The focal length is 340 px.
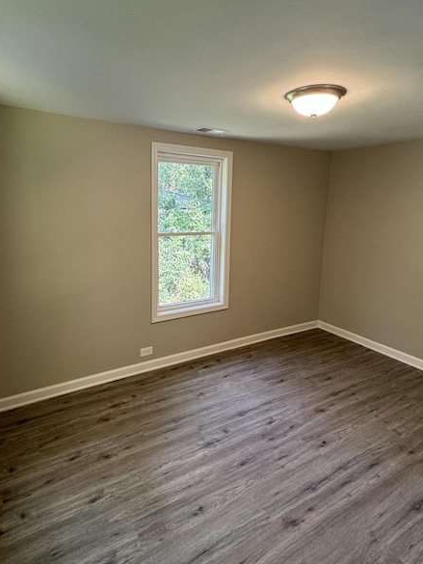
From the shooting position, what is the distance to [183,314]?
3548 millimetres

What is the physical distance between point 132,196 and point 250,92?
144 cm

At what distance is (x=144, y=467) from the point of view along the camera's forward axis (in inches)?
88.1

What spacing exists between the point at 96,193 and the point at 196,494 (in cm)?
231

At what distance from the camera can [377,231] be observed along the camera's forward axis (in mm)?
3931

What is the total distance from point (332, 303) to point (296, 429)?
2.30 metres

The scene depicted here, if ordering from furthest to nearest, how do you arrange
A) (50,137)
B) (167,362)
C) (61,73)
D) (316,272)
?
(316,272) → (167,362) → (50,137) → (61,73)

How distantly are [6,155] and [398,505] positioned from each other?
11.2 feet

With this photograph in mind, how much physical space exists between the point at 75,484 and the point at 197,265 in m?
2.22

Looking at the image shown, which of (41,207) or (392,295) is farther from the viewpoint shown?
(392,295)

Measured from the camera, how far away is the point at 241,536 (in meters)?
1.83

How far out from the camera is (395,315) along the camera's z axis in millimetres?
3870

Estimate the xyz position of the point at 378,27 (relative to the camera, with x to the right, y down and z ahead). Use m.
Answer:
(0.63, -0.97, 1.24)

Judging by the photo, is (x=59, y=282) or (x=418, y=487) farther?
(x=59, y=282)

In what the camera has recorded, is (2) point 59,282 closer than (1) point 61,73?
No

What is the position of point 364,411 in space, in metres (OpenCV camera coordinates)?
(1.25, 1.04, 2.93)

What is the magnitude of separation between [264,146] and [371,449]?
301 cm

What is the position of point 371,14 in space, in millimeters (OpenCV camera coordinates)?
(563, -947, 1150)

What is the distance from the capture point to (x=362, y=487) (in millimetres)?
2180

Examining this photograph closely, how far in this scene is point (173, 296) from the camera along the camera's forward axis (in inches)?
141

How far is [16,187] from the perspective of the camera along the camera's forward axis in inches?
96.6

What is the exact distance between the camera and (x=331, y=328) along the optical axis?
4636 mm

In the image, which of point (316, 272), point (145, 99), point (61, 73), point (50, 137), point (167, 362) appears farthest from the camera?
point (316, 272)
